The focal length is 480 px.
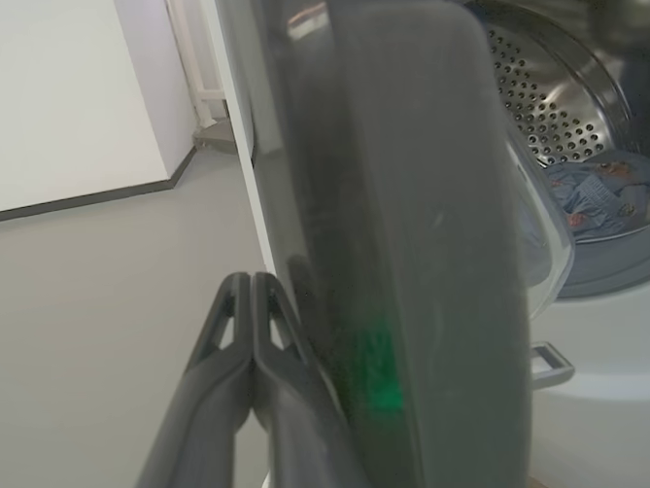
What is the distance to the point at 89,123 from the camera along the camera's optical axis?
67.41 inches

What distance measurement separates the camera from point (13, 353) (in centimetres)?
100.5

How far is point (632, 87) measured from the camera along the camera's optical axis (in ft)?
2.075

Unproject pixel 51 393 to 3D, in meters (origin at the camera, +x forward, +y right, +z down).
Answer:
(0.869, -0.546, 0.300)

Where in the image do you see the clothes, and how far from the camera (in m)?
[597, 195], 0.460 m

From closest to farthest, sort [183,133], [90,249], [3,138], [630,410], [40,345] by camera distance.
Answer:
1. [630,410]
2. [40,345]
3. [90,249]
4. [3,138]
5. [183,133]

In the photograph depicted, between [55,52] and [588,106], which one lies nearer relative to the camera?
[588,106]

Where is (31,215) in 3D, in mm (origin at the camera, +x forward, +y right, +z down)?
(1865, -1264, -126)

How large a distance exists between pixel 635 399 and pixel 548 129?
438 mm

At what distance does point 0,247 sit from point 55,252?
0.344 metres

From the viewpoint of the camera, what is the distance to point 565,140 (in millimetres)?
710

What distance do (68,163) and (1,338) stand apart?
0.930 metres

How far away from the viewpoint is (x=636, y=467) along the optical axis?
1.343 feet

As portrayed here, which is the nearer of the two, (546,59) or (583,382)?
(583,382)

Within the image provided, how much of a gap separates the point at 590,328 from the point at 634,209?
122mm

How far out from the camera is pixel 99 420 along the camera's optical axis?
2.585ft

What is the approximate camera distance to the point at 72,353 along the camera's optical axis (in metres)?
0.976

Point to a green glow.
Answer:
(368,369)

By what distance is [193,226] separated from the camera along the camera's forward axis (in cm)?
149.2
